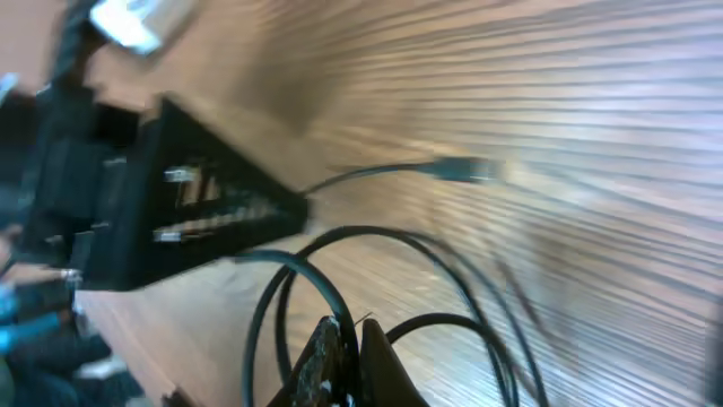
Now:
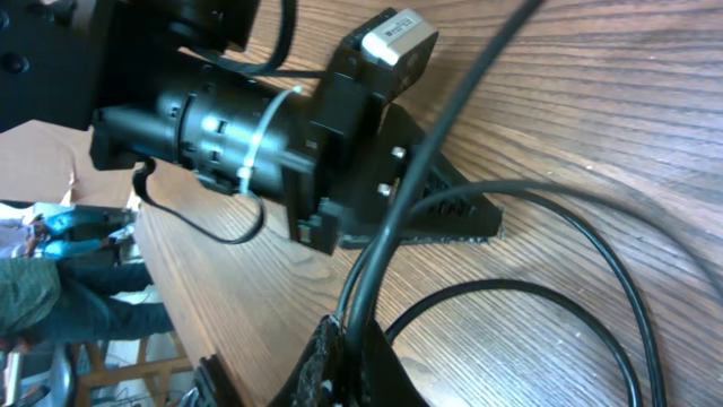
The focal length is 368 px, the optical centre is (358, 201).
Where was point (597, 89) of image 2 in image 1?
[400, 84]
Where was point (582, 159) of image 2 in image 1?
[403, 140]
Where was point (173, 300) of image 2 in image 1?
[129, 354]
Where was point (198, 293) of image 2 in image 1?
[149, 339]
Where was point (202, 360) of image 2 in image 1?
[164, 398]
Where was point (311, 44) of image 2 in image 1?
[194, 86]
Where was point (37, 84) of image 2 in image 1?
out of view
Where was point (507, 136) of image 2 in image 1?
[352, 133]
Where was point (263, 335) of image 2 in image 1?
[213, 358]
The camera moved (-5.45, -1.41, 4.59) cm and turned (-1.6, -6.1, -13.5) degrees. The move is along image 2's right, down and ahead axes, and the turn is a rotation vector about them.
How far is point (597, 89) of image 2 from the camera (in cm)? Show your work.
In image 1: (400, 84)
Lens distortion: small
Corrected for the turn = (400, 84) rotated by (1.6, 6.1, 13.5) degrees = (469, 88)
Parallax in x = 469 - 597 = -128 px
Pixels from centre = 469 - 358 = 111 px
Depth = (focal length × move right - pixels from centre × move ahead) / parallax = (368 × (-5.45) - 111 × 4.59) / (-128) = (-2005.6 - 509.49) / (-128) = -2515.09 / (-128) = 19.6 cm
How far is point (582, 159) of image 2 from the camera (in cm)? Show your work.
In image 1: (403, 140)
Lens distortion: small
Corrected for the turn = (403, 140) rotated by (1.6, 6.1, 13.5) degrees = (458, 145)
Parallax in x = 458 - 582 = -124 px
Pixels from centre = 458 - 358 = 100 px
Depth = (focal length × move right - pixels from centre × move ahead) / parallax = (368 × (-5.45) - 100 × 4.59) / (-124) = (-2005.6 - 459) / (-124) = -2464.6 / (-124) = 19.9 cm
